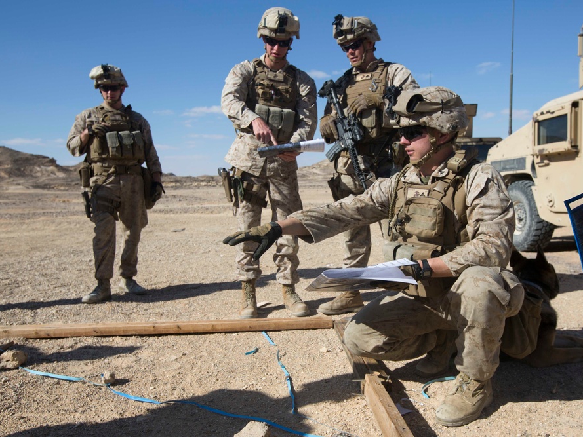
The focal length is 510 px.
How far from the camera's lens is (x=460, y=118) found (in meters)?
2.89

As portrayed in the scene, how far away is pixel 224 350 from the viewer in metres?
3.70

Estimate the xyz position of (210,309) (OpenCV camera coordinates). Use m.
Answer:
(-0.77, 0.87, 4.85)

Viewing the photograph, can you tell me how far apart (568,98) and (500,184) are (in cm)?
503

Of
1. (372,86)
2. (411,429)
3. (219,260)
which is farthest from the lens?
(219,260)

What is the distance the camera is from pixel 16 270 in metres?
6.59

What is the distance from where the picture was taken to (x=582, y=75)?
9.20 metres

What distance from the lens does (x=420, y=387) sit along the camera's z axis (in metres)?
3.08

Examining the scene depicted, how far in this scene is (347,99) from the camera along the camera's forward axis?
4.67 m

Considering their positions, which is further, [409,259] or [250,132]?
[250,132]

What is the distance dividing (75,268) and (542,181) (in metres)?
6.59

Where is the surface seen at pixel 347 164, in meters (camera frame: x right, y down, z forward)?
(0.51, -0.48, 4.59)

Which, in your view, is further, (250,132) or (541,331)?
(250,132)

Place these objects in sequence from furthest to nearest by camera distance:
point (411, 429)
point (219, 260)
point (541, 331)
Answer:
point (219, 260), point (541, 331), point (411, 429)

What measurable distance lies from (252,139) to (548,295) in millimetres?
2674

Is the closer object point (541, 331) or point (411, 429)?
point (411, 429)

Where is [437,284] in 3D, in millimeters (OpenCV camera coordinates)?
(814, 367, 2871)

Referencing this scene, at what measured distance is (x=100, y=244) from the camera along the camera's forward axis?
5175mm

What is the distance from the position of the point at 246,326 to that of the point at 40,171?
135ft

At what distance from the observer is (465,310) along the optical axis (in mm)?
2595

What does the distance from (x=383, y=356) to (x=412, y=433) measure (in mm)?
729

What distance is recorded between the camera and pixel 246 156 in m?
4.60

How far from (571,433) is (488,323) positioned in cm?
65
